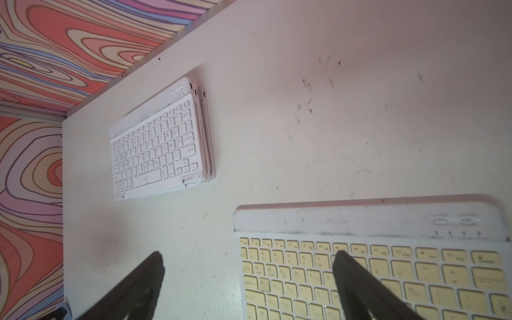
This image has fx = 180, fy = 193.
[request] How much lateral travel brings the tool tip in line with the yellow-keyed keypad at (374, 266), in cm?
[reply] 12.1 centimetres right
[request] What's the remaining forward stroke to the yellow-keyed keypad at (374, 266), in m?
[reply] about 0.051 metres
